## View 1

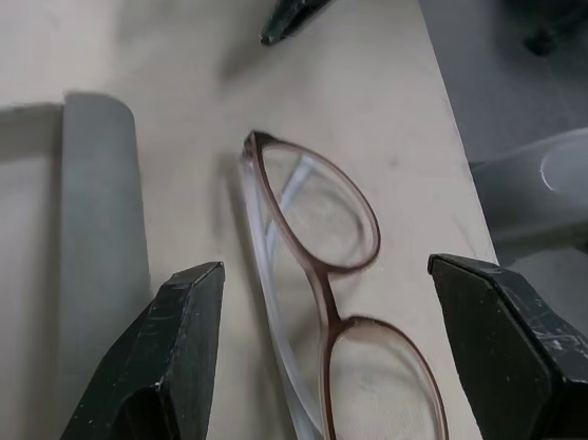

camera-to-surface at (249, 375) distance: 5 inches
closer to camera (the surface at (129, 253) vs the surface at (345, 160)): the surface at (129, 253)
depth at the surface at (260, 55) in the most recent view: 7 inches
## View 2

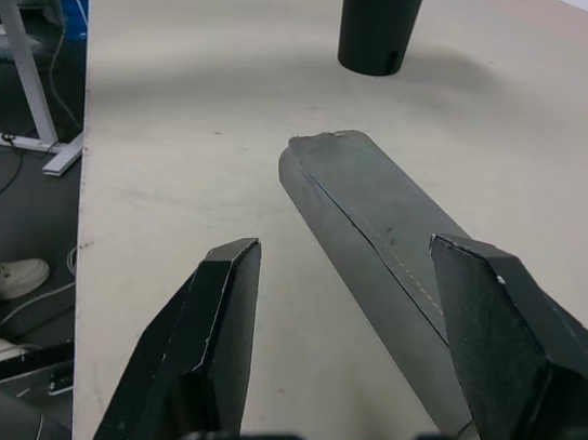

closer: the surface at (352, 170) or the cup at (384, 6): the surface at (352, 170)
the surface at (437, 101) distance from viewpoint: 13 inches
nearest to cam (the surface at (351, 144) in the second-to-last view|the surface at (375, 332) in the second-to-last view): the surface at (375, 332) in the second-to-last view
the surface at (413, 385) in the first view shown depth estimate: 5 inches
